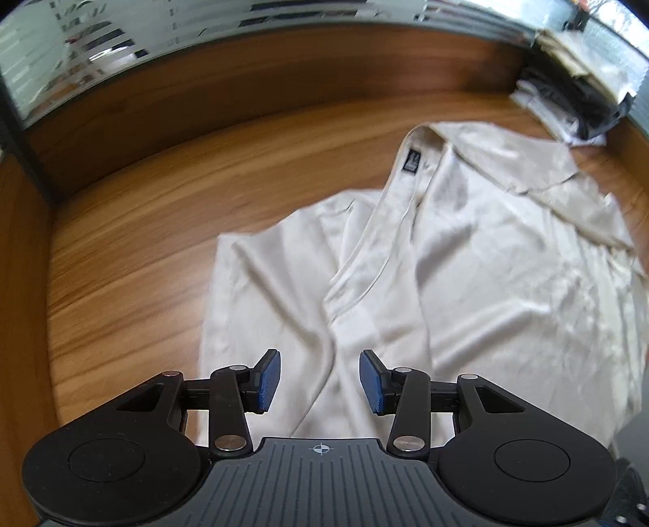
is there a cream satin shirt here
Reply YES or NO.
YES.
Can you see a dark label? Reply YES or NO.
YES.
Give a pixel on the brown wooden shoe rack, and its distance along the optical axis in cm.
No brown wooden shoe rack in this image.
